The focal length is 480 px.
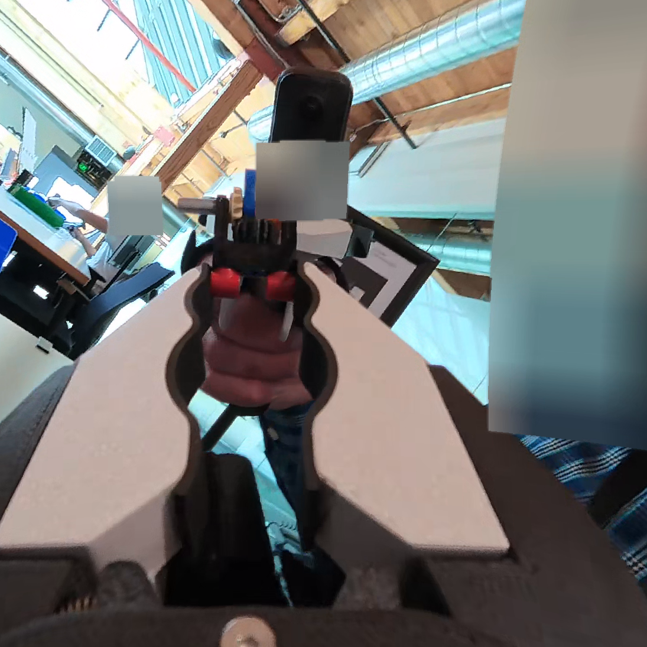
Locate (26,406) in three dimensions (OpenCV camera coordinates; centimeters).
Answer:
(-5.3, 1.5, 7.8)

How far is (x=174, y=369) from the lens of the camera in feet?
0.300

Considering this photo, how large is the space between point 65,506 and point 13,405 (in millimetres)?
396

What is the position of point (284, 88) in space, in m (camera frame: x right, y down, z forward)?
(-0.024, -0.134, 0.270)

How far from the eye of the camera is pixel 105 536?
60 mm

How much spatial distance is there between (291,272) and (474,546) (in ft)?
0.284

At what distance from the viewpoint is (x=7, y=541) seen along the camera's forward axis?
0.057 metres

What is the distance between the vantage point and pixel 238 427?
4071 millimetres

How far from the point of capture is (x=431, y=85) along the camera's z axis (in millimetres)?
3932

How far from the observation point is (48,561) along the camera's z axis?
0.187ft

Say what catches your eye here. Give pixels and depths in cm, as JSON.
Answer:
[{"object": "small black lego sub-assembly", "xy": [252, 242], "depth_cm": 13.5}]

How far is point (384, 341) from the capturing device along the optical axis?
4.07 inches

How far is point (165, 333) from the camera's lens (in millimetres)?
99
